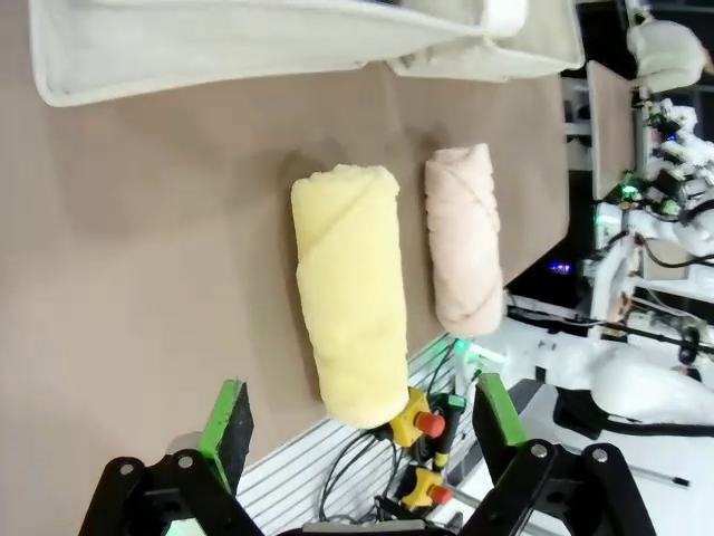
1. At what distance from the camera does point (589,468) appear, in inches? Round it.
The camera is 3 inches from point (589,468).
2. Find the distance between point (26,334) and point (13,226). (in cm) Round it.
7 centimeters or so.
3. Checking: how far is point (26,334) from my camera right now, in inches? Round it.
It's 7 inches away.
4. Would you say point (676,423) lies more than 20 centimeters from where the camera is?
Yep.
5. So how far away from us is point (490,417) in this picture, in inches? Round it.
It's roughly 5 inches from the lens.
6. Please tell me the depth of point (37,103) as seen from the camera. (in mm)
172 millimeters or so.
